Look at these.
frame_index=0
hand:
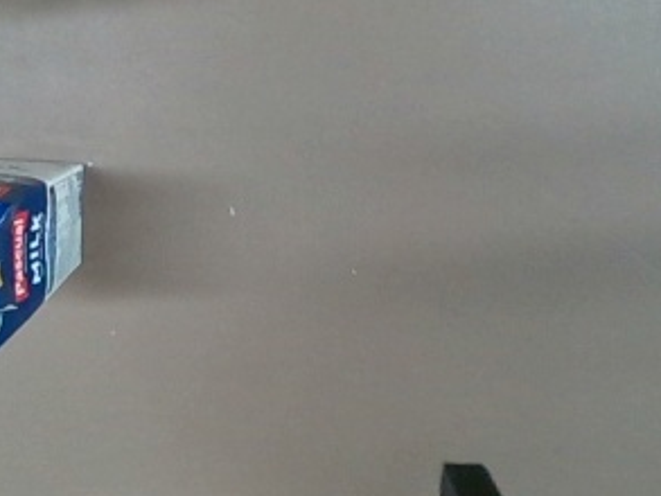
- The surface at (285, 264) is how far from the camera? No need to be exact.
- 614 mm
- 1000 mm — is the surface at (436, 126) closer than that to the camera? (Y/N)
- Y
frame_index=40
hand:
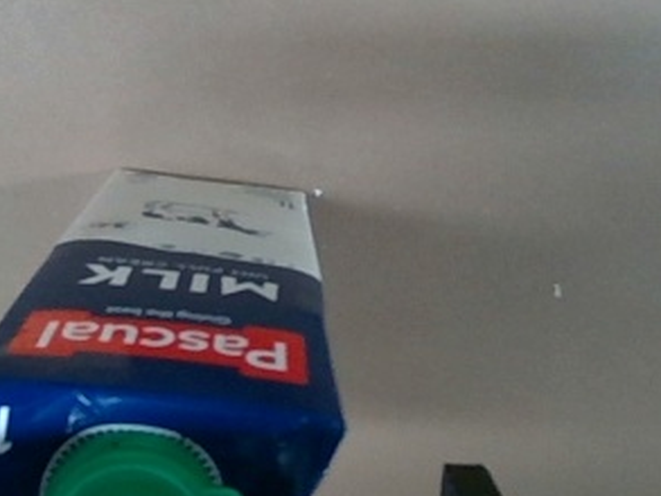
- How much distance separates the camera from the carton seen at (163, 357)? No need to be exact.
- 167 mm
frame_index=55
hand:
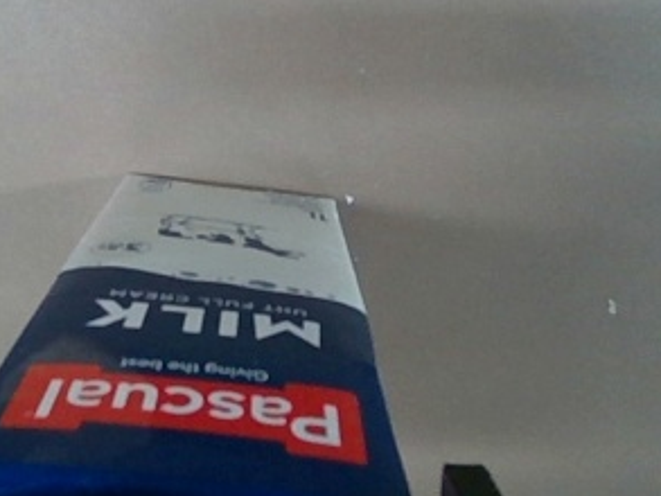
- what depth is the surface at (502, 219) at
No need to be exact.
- 317 mm
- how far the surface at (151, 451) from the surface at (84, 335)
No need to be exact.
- 41 mm
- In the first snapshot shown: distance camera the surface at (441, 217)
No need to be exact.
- 619 mm
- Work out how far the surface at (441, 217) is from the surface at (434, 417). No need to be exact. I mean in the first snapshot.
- 146 mm
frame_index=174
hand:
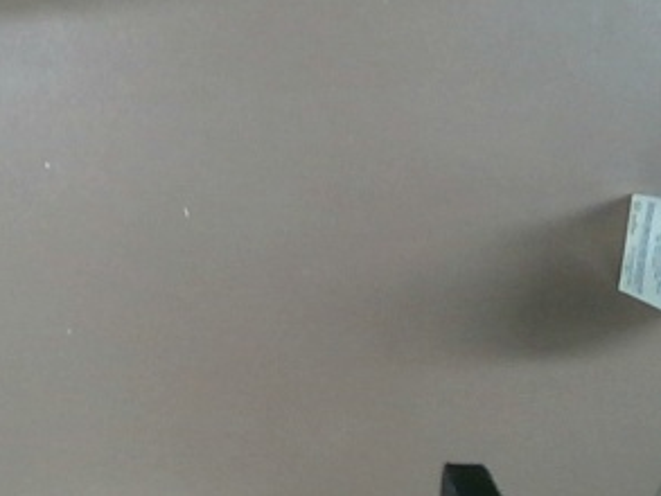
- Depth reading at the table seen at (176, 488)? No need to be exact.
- 645 mm
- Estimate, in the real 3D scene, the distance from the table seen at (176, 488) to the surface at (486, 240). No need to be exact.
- 288 mm
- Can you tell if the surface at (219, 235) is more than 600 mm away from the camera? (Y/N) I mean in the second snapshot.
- N
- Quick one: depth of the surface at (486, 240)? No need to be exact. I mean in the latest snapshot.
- 639 mm
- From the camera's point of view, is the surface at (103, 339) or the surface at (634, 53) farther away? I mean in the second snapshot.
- The surface at (634, 53)
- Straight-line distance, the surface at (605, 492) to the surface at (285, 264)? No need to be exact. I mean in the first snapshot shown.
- 290 mm
